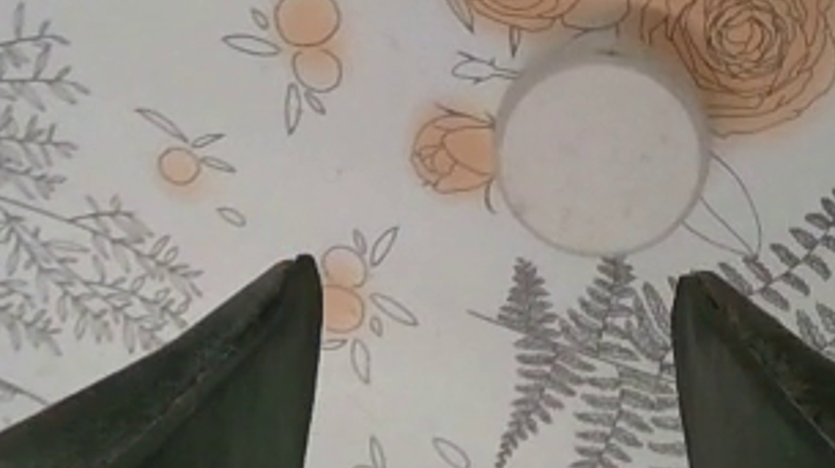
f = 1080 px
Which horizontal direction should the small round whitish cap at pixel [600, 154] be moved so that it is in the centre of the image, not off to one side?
left
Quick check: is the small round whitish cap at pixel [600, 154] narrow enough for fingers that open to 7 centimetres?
yes
